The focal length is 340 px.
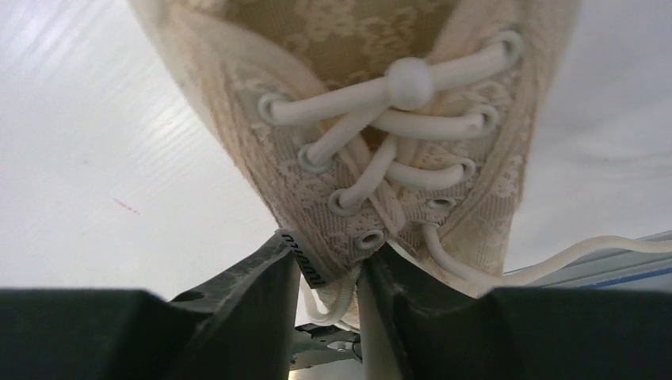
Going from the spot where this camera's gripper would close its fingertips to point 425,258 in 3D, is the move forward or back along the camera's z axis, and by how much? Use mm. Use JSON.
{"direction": "back", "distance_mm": 38}

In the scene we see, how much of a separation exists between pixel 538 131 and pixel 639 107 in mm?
41

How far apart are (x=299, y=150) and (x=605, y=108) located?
0.468 feet

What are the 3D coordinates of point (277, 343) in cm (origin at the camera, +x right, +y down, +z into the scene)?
(-1.8, 5.0, 10.9)

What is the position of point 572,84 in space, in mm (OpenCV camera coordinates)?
(97, -42, 137)

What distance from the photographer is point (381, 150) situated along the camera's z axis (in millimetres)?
86

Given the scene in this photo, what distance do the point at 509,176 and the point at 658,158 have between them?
14.2 centimetres

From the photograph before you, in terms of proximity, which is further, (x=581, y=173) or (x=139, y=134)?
(x=581, y=173)

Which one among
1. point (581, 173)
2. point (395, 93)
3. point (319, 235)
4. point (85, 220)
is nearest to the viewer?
point (395, 93)

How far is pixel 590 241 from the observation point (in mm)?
226

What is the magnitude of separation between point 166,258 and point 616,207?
29.3cm

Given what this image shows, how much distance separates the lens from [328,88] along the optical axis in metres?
0.083

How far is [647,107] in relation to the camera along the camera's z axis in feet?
0.480

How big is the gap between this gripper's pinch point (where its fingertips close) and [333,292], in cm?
3.4

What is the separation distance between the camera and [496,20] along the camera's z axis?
65 millimetres

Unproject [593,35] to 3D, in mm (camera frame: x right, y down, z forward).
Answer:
(93, -55, 121)

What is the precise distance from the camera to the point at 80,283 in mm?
269

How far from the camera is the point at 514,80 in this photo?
0.073 metres

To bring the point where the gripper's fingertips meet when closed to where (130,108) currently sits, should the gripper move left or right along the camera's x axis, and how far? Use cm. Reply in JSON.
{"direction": "left", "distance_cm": 8.2}

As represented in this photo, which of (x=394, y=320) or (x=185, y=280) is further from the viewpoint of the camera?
(x=185, y=280)

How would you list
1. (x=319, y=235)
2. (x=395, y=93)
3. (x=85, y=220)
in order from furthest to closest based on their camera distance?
(x=85, y=220) > (x=319, y=235) > (x=395, y=93)

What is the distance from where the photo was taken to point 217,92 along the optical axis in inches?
3.04

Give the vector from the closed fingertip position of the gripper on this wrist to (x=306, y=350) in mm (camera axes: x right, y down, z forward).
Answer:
(-30, 178, 263)

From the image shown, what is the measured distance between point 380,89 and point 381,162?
0.021m

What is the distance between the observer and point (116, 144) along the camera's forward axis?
6.17 inches

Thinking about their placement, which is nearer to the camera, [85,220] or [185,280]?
[85,220]

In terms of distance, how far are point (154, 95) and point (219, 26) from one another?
0.084m
